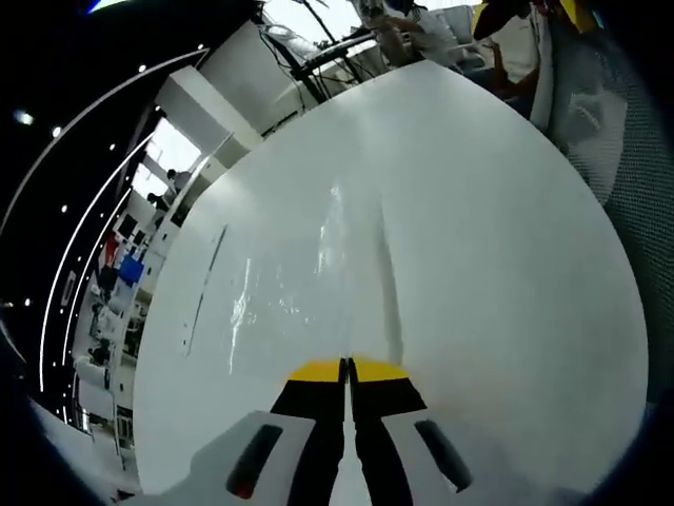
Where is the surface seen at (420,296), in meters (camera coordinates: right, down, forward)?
(0.059, 0.032, 0.162)

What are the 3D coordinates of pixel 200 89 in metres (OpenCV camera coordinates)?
(-2.680, -3.094, 2.656)

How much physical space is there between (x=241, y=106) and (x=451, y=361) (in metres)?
5.062

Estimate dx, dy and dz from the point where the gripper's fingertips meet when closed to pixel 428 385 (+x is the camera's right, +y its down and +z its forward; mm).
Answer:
(60, 39, 1)

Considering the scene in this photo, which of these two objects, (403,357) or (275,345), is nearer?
(403,357)

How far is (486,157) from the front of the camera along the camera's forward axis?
7.35 inches

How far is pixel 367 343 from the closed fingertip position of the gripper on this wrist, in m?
0.051

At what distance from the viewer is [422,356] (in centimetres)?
13.8

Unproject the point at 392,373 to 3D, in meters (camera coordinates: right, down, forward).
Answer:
(0.021, 0.051, 0.085)

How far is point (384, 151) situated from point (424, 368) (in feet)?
0.873

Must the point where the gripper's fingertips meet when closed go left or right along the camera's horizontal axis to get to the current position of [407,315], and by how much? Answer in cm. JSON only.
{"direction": "right", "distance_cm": 5.1}

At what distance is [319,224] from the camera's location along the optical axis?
0.273 meters

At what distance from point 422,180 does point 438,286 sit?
0.119 meters

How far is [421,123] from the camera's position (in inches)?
10.78

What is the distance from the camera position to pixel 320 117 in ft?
1.717

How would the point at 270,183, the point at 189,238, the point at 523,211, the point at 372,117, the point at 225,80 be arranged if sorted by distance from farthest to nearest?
the point at 225,80 > the point at 189,238 > the point at 270,183 > the point at 372,117 > the point at 523,211

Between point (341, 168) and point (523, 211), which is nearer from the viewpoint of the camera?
point (523, 211)

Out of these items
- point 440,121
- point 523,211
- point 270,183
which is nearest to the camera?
point 523,211

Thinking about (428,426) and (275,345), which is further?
(275,345)

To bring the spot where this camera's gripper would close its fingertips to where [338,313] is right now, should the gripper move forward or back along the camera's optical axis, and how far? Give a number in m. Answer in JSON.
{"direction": "forward", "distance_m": 0.070}

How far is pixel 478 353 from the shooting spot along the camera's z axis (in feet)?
0.386

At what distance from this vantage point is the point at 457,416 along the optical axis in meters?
0.102

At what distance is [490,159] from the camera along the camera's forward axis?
18.3 centimetres

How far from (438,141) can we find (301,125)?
0.474 metres

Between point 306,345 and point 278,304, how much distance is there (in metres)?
0.068

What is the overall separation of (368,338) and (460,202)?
14.4 centimetres

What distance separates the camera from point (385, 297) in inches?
7.00
